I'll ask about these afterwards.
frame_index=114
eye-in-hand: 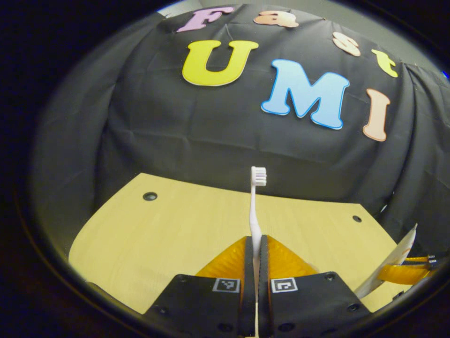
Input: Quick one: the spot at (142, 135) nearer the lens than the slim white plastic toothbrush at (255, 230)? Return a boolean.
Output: False
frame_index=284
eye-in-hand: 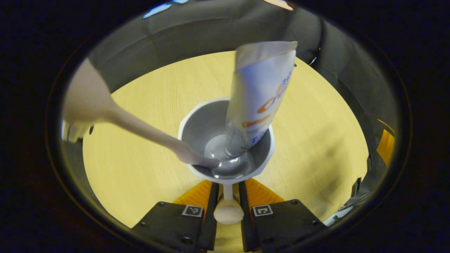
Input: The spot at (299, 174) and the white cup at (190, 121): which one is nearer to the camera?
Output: The white cup at (190, 121).
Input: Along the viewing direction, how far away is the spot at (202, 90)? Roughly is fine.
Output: 10 inches.
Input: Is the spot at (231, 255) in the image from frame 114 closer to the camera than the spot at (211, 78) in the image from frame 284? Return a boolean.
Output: True
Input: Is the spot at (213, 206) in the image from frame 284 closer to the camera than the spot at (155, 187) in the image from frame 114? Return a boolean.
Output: True
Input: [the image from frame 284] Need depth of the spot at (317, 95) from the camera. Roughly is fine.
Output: 11 inches.
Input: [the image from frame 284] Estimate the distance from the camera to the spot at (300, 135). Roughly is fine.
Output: 8 inches.
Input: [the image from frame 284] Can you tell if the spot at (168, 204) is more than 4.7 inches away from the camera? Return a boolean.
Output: False
